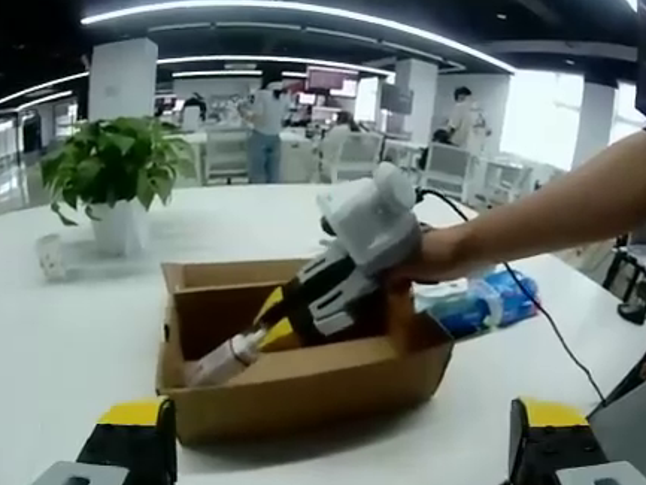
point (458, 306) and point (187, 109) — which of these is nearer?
point (458, 306)

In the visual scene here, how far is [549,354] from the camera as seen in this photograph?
40.0 cm

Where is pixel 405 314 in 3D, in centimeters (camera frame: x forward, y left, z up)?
(38.8, -10.5, -9.1)

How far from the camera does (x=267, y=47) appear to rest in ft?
18.515

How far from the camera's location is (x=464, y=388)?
34.5cm

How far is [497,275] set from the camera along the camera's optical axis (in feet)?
1.708

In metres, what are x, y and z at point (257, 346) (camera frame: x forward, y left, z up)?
(0.298, 0.066, -0.102)

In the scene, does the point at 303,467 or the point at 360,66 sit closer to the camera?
the point at 303,467

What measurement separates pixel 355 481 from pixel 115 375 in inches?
12.30

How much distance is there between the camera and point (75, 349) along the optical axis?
0.334 m

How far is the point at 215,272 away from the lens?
1.656 ft

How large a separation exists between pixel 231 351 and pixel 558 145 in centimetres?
599.8

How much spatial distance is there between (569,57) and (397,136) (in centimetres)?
352.1

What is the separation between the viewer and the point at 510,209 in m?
0.247

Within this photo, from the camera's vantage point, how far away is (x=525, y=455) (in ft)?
0.197

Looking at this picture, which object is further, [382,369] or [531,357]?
[531,357]

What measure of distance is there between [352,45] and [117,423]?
6.946 meters

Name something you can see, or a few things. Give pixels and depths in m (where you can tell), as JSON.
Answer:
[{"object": "small white cup", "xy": [49, 254]}, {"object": "blue-and-white pack", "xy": [482, 296], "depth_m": 0.448}, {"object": "potted green plant", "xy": [114, 169], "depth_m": 0.507}, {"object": "cable", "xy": [563, 340]}, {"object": "shoe box", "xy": [296, 378], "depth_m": 0.246}]
